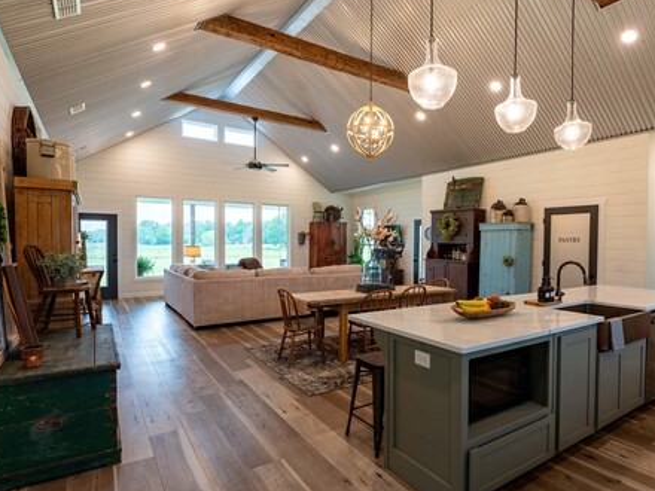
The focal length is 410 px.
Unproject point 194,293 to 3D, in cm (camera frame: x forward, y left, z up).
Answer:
(661, 198, -74)

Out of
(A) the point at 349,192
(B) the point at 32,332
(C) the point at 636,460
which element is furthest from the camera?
(A) the point at 349,192

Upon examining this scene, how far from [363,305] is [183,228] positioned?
7.86 metres

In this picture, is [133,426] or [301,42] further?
[301,42]

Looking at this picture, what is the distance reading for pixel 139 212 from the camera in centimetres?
1107

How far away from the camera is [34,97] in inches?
216

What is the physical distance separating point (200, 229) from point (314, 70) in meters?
5.68

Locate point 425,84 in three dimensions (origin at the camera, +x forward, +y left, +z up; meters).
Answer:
(2.84, -0.71, 1.15)

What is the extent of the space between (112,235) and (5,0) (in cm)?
823

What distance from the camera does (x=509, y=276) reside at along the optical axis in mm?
6794

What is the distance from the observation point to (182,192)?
37.5ft

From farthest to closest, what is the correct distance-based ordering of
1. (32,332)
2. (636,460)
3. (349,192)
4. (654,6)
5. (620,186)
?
(349,192), (620,186), (654,6), (32,332), (636,460)

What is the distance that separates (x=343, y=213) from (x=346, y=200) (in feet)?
1.53

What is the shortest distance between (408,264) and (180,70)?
23.8 feet

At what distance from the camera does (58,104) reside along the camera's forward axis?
6.02 meters

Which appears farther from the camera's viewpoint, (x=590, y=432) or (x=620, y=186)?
(x=620, y=186)

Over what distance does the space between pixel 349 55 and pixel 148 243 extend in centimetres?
743

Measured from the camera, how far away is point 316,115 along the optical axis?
31.8 feet

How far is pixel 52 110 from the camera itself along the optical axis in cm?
621

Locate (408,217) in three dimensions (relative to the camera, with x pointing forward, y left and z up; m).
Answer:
(11.35, -2.36, 0.78)

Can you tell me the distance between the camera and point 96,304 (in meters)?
6.03

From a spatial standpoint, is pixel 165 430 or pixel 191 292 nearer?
pixel 165 430

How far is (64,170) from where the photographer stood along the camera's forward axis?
427cm
